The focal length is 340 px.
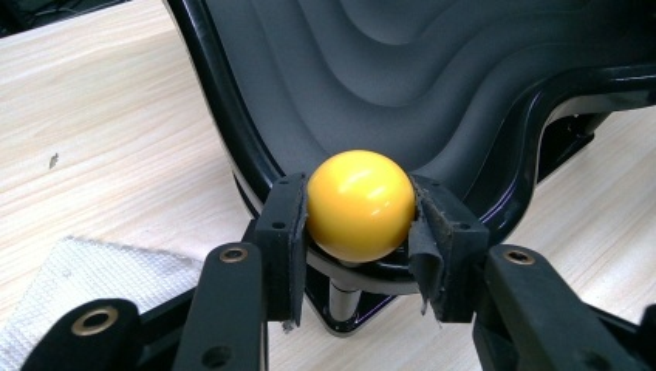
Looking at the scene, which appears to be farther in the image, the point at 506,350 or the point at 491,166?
the point at 491,166

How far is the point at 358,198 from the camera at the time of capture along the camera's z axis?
87mm

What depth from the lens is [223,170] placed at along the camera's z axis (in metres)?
0.267

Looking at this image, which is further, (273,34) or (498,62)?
(498,62)

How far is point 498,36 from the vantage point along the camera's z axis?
17.3 cm

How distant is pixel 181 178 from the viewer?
26.3 centimetres

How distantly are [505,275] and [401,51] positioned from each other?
0.430ft

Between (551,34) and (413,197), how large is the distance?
0.506ft

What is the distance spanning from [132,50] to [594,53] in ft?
1.317

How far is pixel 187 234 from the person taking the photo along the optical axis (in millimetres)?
236

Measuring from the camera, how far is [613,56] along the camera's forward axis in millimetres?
181

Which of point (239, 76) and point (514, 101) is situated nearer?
point (239, 76)

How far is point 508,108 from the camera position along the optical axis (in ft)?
0.472

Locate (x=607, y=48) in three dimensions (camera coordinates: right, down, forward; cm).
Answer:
(15.6, -7.5, 18.4)

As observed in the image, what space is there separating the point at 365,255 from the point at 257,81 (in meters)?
0.081

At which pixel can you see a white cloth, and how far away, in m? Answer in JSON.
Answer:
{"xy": [85, 285], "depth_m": 0.216}

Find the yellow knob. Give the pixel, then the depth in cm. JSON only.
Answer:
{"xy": [359, 204], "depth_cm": 8.7}

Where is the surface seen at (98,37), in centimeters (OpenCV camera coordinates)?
(-25.2, -16.3, 36.8)

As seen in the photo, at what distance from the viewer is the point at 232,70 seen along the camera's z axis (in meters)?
0.124
